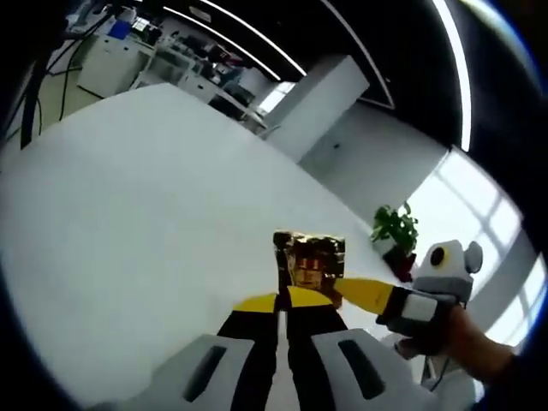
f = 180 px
Which has the lower depth value, point (290, 106) or point (342, 177)?
point (290, 106)
Tell me the distance between the camera and point (385, 187). Give it in metres. Leave out the unit.
2.42
Point (430, 204) — depth? Give it in metres. Leave out the unit.
1.85
How far does point (361, 169) lie from the point of view of this shot? Give it in metres. Leave out the unit.
2.81
